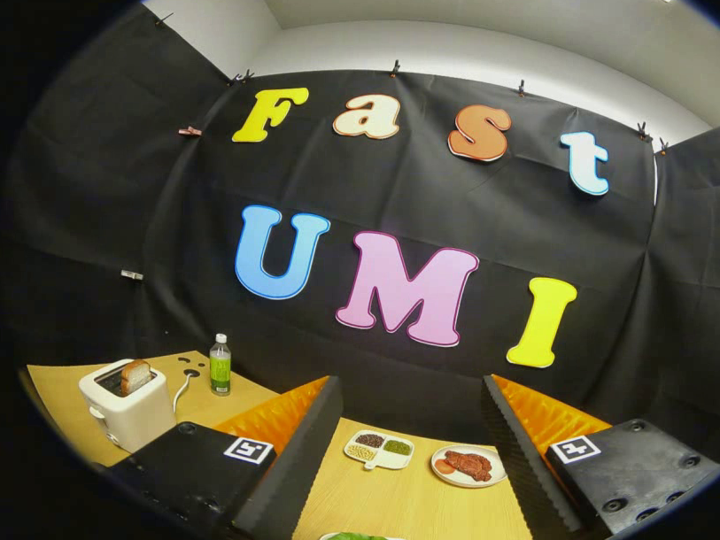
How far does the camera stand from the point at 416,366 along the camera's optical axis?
75.2 centimetres

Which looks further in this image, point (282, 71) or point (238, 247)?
point (282, 71)

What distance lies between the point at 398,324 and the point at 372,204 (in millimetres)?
398

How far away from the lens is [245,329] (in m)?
0.901

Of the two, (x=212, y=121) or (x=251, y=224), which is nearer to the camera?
(x=251, y=224)

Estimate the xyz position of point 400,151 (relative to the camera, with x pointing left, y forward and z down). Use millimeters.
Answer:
(-113, 826, -420)

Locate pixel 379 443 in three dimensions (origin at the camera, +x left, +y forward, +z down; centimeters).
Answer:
(-2.3, 60.0, 49.2)

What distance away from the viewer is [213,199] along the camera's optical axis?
995 mm

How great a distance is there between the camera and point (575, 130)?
66.8 cm

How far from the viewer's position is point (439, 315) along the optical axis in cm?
74.9

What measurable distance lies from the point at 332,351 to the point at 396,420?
12.05 inches

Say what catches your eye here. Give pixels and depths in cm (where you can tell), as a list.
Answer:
- bench (410, 507)
- divided dish (379, 450): 56.5 cm
- plate (468, 466): 48.6 cm
- green bottle (220, 365): 69.7 cm

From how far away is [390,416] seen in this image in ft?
2.474

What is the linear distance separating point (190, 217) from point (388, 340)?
36.56 inches

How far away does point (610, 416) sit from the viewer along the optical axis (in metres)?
0.556

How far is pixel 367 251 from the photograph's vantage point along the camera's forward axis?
81.6 cm

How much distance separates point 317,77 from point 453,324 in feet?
3.947

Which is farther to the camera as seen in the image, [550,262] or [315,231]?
[315,231]
